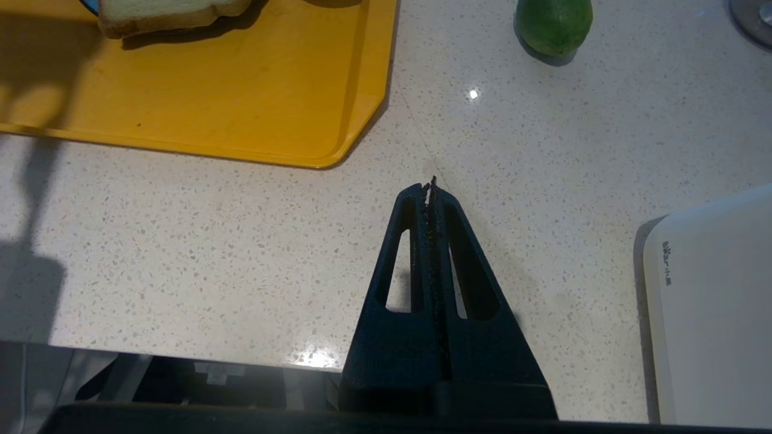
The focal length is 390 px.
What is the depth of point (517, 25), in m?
0.386
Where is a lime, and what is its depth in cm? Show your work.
Position in the image: (553, 20)
Edge pixels: (517, 28), (590, 28)
Span in the image = 590 − 517 = 73 px
Real span ≈ 6.4 cm
Distance = focal length × real span ÷ span in the image = 390 × 6.4 ÷ 73 = 34.2 cm
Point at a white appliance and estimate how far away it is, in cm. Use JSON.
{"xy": [708, 243], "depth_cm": 26.0}
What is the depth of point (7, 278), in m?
0.307
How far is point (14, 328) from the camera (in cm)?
29.8
